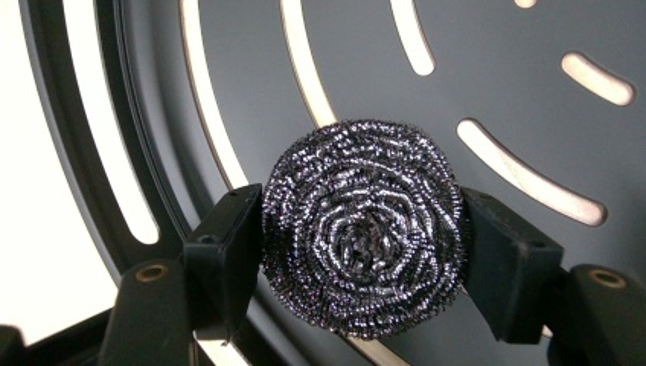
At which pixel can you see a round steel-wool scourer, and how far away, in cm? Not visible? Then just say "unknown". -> (361, 229), 6.8 cm
